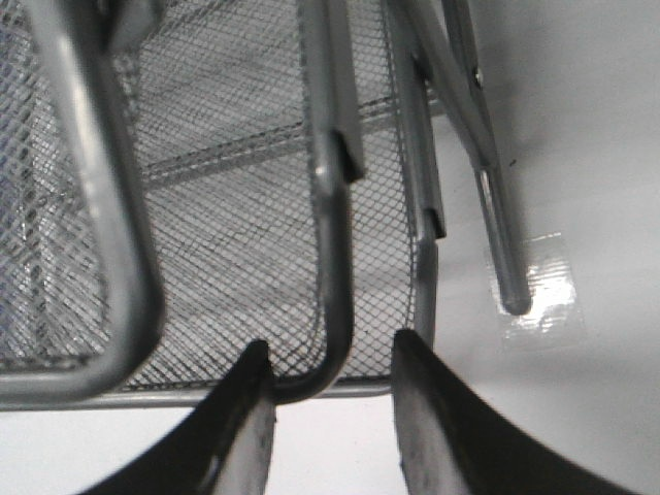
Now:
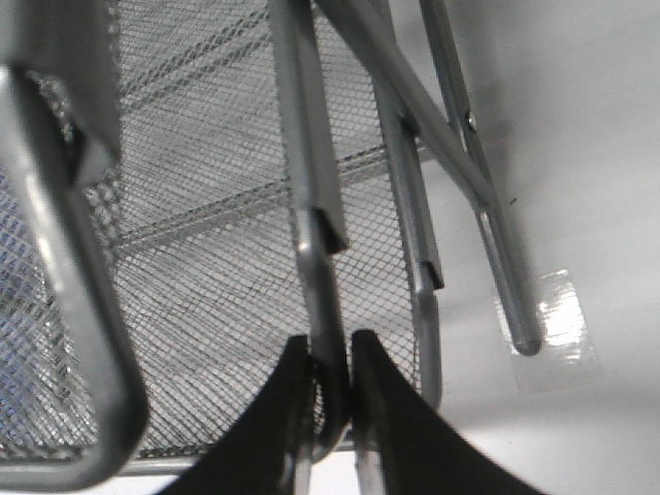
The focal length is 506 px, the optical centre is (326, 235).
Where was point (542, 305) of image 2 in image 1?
[534, 267]
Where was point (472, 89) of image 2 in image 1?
[480, 46]
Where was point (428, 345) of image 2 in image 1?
[425, 294]
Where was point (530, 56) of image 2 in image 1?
[541, 15]
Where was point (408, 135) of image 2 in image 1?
[420, 79]
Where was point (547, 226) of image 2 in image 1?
[544, 189]
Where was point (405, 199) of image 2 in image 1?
[414, 145]
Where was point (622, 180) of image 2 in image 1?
[623, 147]
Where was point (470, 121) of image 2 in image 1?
[477, 76]
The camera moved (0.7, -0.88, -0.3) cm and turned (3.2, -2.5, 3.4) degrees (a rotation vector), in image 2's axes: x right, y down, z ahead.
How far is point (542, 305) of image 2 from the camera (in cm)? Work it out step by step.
Match in image 1: (534, 267)
Lens distortion: small
Corrected for the turn = (534, 267) rotated by (-3.2, 2.5, -3.4) degrees = (564, 283)
Disparity in x = 564 − 542 = 22 px
Pixels from centre = 564 − 326 = 238 px
Depth = (focal length × move right − pixels from centre × move ahead) ÷ disparity = (506 × 0.7 − 238 × (-0.3)) ÷ 22 = (354.2 − (-71.4)) ÷ 22 = 425.6 ÷ 22 = 19.3 cm
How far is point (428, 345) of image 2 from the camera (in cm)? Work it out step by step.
Match in image 1: (425, 294)
Lens distortion: small
Corrected for the turn = (425, 294) rotated by (-3.2, 2.5, -3.4) degrees = (453, 317)
Disparity in y = 317 − 345 = -28 px
Pixels from centre = 317 − 235 = 82 px
Depth = (focal length × move down − pixels from centre × move ahead) ÷ disparity = (506 × (-0.88) − 82 × (-0.3)) ÷ (-28) = (-445.28 − (-24.6)) ÷ (-28) = -420.68 ÷ (-28) = 15.0 cm
